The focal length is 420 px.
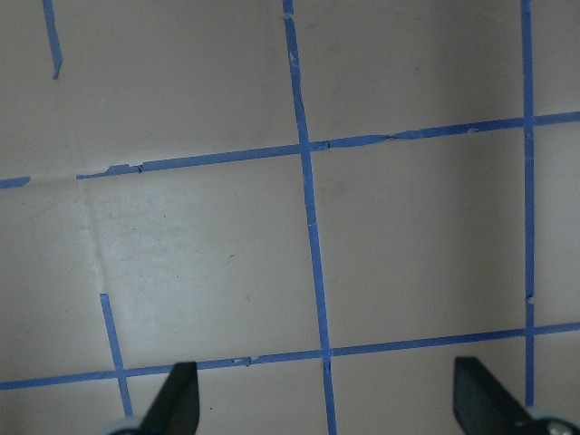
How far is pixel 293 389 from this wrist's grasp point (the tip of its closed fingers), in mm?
379

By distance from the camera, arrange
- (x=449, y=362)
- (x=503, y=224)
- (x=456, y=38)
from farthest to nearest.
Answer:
(x=449, y=362)
(x=503, y=224)
(x=456, y=38)

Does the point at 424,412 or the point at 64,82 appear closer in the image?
the point at 64,82

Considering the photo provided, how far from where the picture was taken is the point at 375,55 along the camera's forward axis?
1.424 ft

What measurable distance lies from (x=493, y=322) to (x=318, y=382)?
0.712 ft

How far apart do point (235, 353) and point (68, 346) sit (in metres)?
0.20

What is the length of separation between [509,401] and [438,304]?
0.39m

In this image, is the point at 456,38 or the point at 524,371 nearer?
the point at 456,38

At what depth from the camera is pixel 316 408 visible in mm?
513

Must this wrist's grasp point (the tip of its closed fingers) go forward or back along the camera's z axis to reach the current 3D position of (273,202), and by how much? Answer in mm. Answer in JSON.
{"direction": "forward", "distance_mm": 304}

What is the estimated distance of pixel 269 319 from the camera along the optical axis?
1.611 feet

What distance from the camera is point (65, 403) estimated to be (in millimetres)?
514

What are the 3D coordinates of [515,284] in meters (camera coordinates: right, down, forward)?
(0.255, 0.076, 0.480)

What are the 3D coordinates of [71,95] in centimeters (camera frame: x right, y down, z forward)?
(-23.3, -12.9, 44.5)

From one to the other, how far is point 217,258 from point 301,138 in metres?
0.16

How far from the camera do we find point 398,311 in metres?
0.49

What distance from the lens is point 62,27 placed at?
1.416 ft

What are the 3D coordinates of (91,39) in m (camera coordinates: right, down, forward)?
(-0.207, -0.184, 0.433)

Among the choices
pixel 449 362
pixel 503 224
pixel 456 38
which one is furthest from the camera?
pixel 449 362

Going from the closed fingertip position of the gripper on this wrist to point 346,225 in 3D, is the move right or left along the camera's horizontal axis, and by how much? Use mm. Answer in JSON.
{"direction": "right", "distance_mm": 49}

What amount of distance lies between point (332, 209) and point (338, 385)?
215mm

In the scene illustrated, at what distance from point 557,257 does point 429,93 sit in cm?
23.7

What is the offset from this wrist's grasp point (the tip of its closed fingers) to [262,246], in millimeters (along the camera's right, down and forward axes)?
(-45, -25, 314)

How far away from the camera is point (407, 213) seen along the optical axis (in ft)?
1.53

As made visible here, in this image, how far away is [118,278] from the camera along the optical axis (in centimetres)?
48.3

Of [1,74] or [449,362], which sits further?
[449,362]

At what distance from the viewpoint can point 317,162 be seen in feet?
1.50
